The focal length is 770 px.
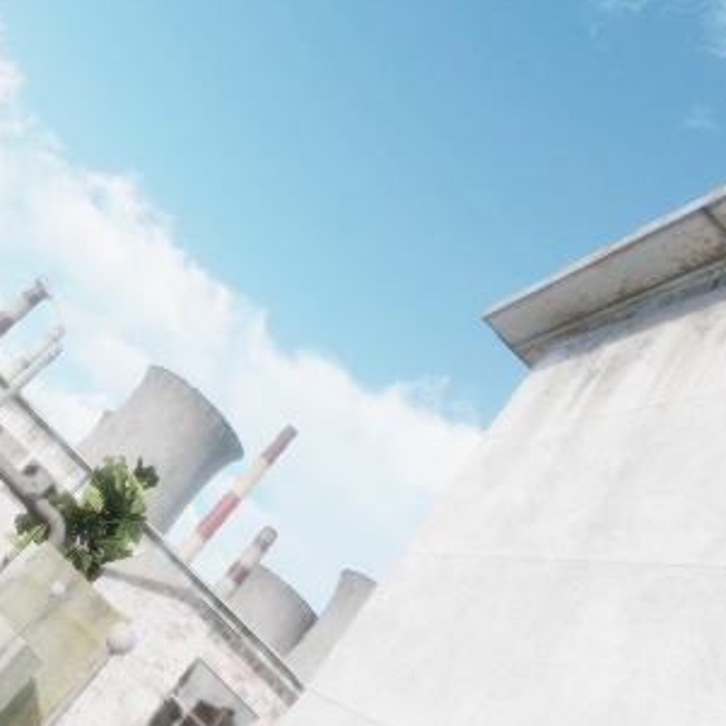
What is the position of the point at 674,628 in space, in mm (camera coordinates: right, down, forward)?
(1460, 1243, 4170)

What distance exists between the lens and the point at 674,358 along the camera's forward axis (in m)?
6.18

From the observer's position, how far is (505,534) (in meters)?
6.03

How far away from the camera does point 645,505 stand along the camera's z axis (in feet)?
16.7

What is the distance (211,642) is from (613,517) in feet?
40.2

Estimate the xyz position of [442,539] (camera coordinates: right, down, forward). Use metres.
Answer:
(0.59, 1.39, 6.72)

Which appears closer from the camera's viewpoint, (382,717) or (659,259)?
(382,717)

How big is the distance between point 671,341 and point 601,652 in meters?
2.86

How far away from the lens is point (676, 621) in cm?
420

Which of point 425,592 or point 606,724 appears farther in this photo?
point 425,592

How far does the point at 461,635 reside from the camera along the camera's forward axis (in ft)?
17.9

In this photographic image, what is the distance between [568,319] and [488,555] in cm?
284

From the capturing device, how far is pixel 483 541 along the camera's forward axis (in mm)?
6187

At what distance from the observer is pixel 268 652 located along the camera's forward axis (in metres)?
50.0

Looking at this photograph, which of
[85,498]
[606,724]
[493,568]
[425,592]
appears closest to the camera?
[606,724]

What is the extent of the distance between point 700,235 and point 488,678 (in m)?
3.79

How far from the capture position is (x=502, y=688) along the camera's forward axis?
4751mm

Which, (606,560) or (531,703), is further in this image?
(606,560)

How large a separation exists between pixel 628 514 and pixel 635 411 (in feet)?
3.64

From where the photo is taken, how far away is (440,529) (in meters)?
6.89

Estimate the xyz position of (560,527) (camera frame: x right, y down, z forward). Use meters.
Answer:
(1.27, 1.05, 5.57)

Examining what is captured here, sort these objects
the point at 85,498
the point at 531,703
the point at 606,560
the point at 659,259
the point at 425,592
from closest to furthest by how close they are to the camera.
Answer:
the point at 531,703
the point at 606,560
the point at 425,592
the point at 659,259
the point at 85,498

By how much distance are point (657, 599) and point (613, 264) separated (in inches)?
137
